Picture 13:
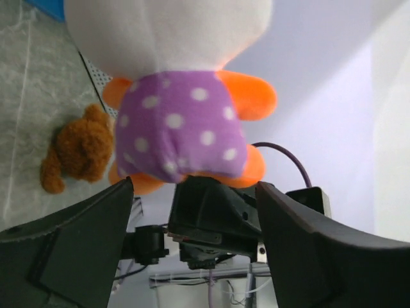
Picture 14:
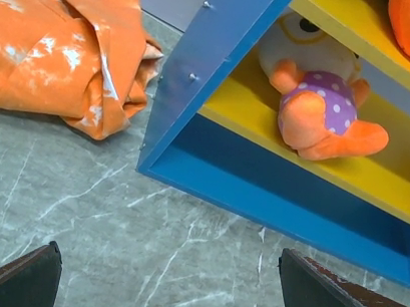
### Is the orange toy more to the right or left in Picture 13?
left

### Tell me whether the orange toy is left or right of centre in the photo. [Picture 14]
right

